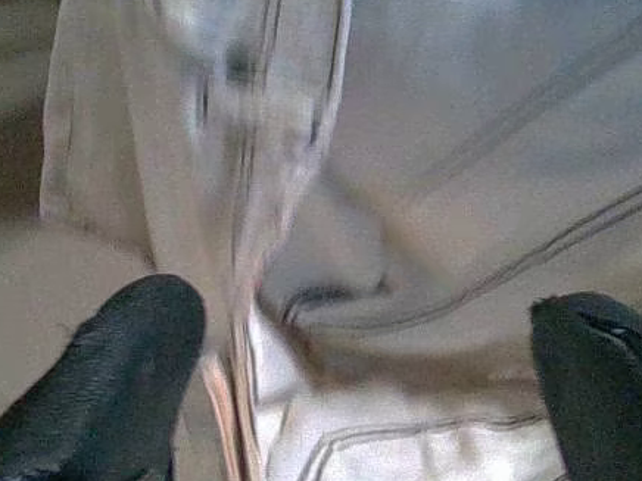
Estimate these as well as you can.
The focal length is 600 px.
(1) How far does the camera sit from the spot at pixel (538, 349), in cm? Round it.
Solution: Its depth is about 10cm.
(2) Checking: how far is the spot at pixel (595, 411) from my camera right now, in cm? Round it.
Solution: Depth: 8cm.
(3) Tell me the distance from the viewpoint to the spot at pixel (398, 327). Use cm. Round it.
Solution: I'd say 33cm.
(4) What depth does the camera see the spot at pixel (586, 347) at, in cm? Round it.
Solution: The spot at pixel (586, 347) sits about 8cm away.
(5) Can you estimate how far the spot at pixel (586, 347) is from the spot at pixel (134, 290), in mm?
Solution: I'd say 66mm.
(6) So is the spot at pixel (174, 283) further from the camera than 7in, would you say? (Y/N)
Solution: N
